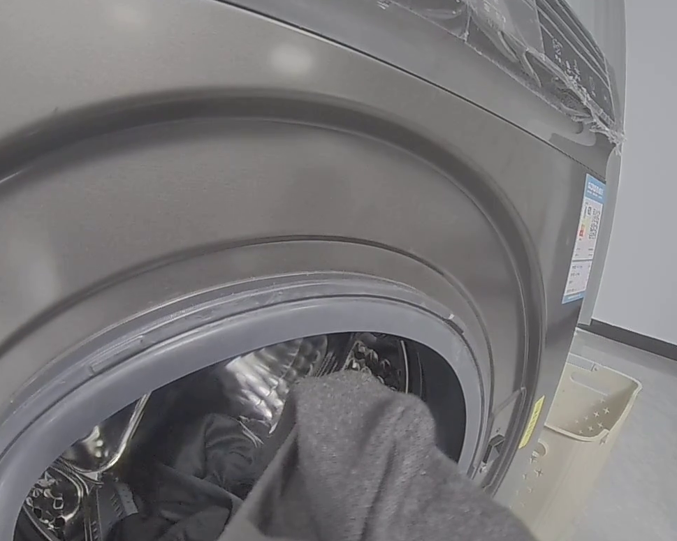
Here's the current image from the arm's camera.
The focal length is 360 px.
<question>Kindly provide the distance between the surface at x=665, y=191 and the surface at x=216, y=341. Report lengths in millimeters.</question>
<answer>approximately 2584mm</answer>
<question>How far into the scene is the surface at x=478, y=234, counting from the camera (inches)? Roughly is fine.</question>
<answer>approximately 8in</answer>
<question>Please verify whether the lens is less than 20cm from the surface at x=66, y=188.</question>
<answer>yes</answer>
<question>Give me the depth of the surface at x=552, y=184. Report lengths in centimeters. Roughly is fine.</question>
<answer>approximately 22cm</answer>
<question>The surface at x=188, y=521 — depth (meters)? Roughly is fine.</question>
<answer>approximately 0.29m</answer>
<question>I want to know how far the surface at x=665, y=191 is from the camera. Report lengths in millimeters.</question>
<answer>approximately 1683mm</answer>
